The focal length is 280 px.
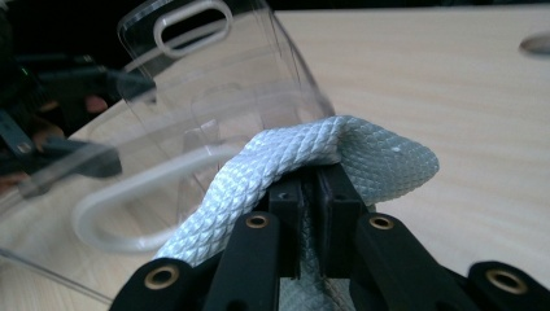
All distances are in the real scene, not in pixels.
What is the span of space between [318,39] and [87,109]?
1.120ft

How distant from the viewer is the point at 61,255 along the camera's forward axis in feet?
0.932

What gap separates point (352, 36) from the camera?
420 mm

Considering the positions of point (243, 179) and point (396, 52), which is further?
point (396, 52)

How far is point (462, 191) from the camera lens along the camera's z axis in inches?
7.95

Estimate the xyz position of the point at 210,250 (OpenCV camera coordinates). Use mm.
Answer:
(-17, 26, 76)

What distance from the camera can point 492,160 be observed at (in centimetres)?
21.2

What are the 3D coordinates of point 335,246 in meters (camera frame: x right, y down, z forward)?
(0.016, 0.024, 0.073)

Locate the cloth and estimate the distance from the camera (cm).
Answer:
(362, 152), 9.2 cm

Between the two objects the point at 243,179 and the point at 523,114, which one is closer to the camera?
the point at 243,179

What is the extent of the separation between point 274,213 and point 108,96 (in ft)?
0.783

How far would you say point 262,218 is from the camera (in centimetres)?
7.0

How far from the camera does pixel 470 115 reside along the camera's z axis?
24.8cm

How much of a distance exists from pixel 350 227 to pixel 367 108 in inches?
9.75

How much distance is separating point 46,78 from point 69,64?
0.029 metres

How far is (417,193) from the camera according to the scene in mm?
211

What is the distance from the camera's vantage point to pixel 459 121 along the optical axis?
24.7 cm

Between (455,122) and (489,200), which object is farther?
(455,122)
